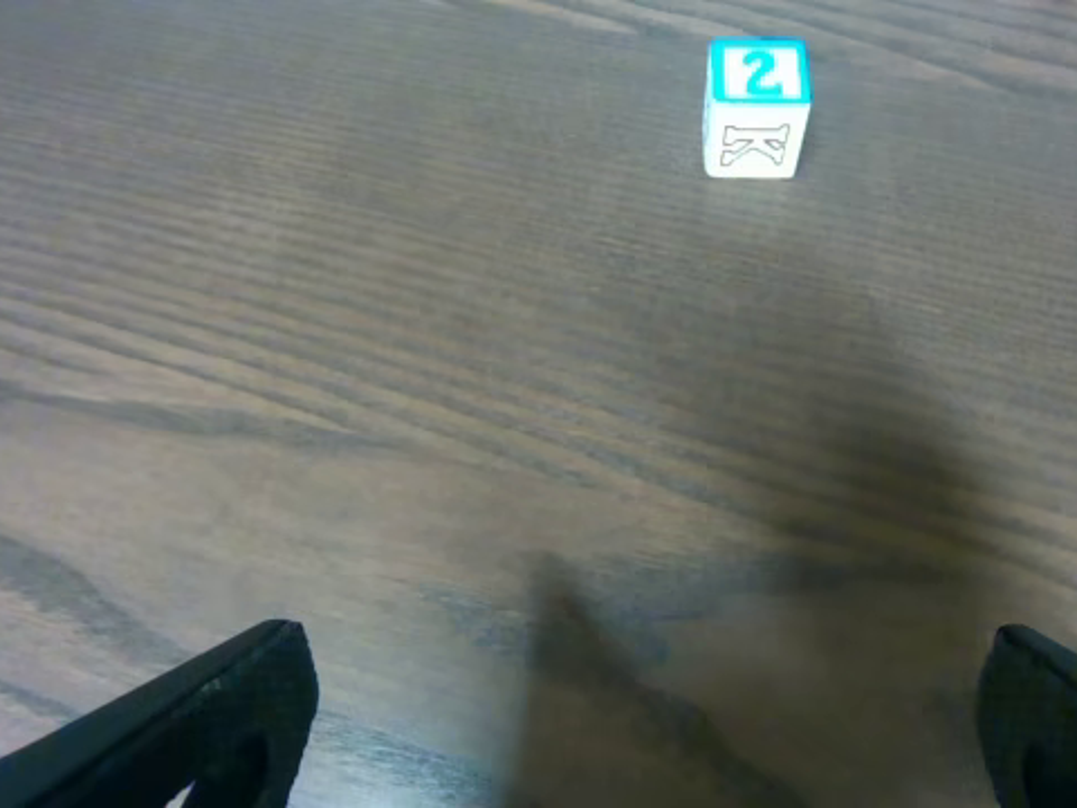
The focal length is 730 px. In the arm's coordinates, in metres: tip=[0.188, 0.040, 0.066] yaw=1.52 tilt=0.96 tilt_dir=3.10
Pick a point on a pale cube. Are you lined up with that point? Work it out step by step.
Pale cube: pixel (757, 70)
Going straight down, the gripper lands at: (637, 720)
Error right in the picture: about 0.033 m
Error up in the picture: about 0.177 m
Picture right, in the arm's axes = (cos(yaw), sin(yaw)) = (cos(1.52), sin(1.52)) = (0.051, 0.999)
Picture up, in the arm's axes = (-sin(yaw), cos(yaw)) = (-0.999, 0.051)
Move = error right * picture right + error up * picture up = 0.033 * (0.051, 0.999) + 0.177 * (-0.999, 0.051) = (-0.175, 0.042) m
Goal = tip + move = (0.188, 0.040) + (-0.175, 0.042) = (0.013, 0.082) m
Distance to move = sqrt((-0.175)^2 + 0.042^2) = 0.180 m
Lined up (within 0.02 m)? 0.180 >= 0.02, so no
